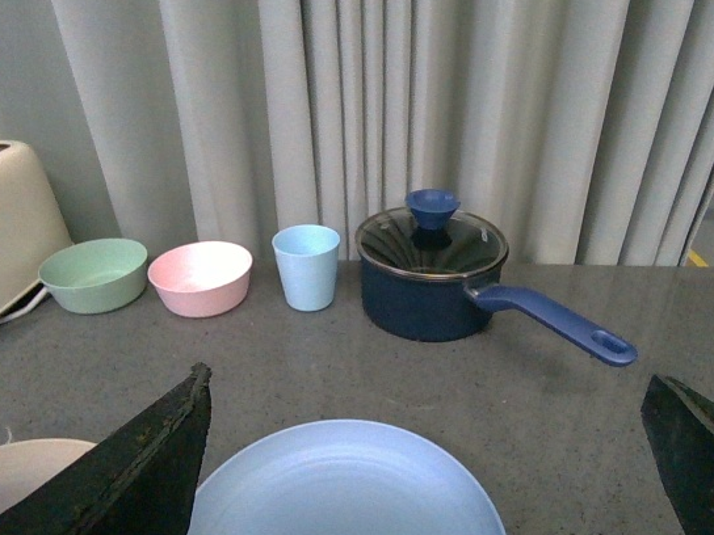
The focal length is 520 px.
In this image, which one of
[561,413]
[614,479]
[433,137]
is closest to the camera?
[614,479]

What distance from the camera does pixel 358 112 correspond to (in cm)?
60.6

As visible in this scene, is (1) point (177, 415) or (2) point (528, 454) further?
(2) point (528, 454)

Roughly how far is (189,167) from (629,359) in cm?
53.2

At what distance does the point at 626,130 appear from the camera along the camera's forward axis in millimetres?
612

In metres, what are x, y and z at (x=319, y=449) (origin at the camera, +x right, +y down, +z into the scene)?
(-0.029, 0.144, 0.414)

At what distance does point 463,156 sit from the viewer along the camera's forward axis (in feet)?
2.18

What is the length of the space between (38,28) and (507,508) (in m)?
0.69

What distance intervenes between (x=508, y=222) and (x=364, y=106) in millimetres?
261

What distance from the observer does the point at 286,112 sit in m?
0.60

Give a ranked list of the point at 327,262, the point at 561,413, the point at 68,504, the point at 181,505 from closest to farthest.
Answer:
1. the point at 68,504
2. the point at 181,505
3. the point at 561,413
4. the point at 327,262

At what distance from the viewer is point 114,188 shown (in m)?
0.67

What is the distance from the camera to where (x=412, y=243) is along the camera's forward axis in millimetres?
576

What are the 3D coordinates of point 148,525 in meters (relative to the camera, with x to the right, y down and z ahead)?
(-0.031, 0.039, 0.079)

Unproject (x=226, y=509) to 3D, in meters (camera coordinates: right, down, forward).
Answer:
(-0.092, 0.171, 0.369)

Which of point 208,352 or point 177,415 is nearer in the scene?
point 177,415

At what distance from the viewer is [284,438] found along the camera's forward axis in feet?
1.36

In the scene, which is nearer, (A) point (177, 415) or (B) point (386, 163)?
(A) point (177, 415)

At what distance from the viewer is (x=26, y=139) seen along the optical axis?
0.66m

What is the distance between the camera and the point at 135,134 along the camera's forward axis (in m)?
0.65

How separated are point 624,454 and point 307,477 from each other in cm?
26.0

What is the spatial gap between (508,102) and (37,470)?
579mm

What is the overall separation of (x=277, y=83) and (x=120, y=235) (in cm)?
32.4
